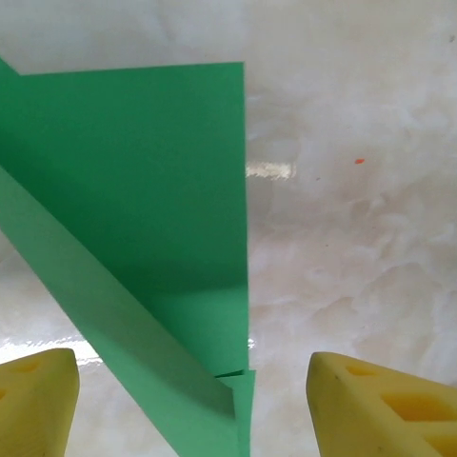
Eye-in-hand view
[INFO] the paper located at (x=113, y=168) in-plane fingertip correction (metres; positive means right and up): (-0.025, 0.038)
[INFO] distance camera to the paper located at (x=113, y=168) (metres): 0.118
